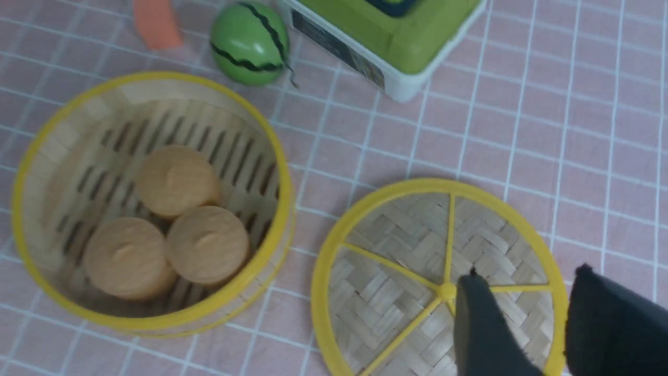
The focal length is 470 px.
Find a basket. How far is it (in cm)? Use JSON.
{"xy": [149, 110], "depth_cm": 45.5}
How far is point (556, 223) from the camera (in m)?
0.451
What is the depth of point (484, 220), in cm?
42.6
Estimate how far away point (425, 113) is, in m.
0.493
